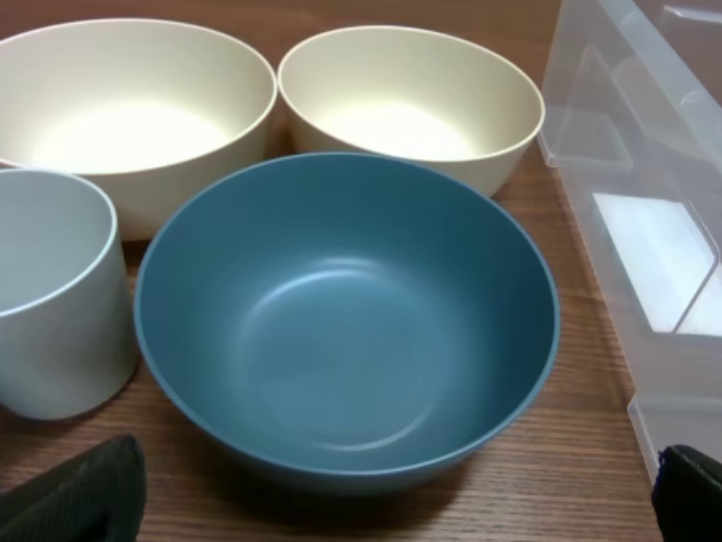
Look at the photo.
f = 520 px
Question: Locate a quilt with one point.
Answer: This photo doesn't show any quilt.

Question: What's the distance from my viewpoint to the blue bowl @ (346, 316)?
Answer: 28 centimetres

Question: Between the spot at pixel (188, 484) and the spot at pixel (87, 71), what's closest to the camera?
Answer: the spot at pixel (188, 484)

Question: How far does the spot at pixel (47, 94) lie from the point of view of this shot?
Answer: 34 centimetres

